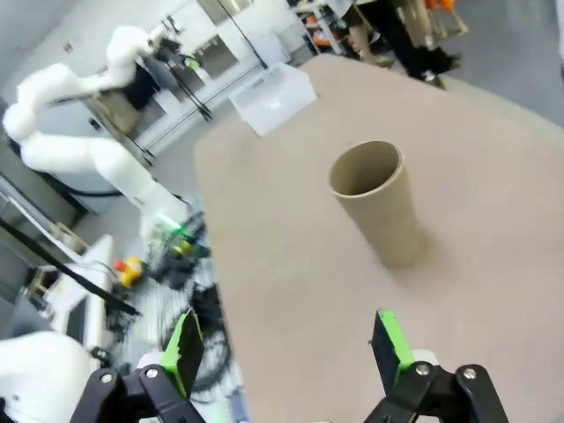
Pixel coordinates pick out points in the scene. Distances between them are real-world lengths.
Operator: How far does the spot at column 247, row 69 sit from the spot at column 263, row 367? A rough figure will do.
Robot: 403cm
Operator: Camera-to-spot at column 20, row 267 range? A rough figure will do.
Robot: 233cm
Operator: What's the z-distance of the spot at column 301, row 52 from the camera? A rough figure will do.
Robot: 372cm
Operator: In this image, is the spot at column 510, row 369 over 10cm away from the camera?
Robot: Yep
